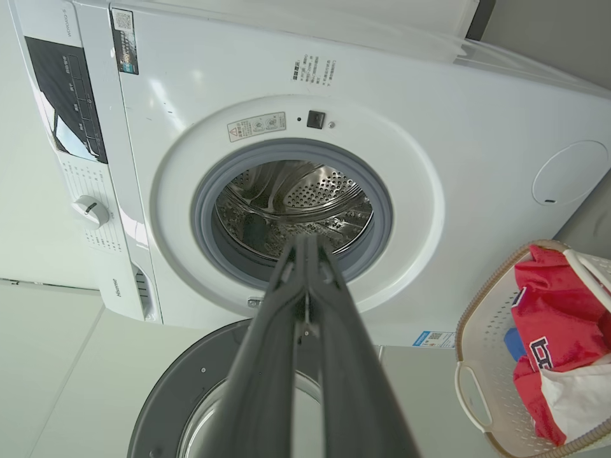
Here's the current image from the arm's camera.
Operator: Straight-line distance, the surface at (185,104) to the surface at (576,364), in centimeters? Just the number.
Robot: 61.2
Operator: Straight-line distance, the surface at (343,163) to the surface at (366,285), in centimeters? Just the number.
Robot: 29.0
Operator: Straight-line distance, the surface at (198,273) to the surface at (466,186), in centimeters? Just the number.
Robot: 50.4
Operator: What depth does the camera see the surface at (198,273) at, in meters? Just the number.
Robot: 0.618
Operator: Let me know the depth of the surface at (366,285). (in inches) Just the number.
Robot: 25.5
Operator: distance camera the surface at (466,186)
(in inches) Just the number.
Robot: 18.6
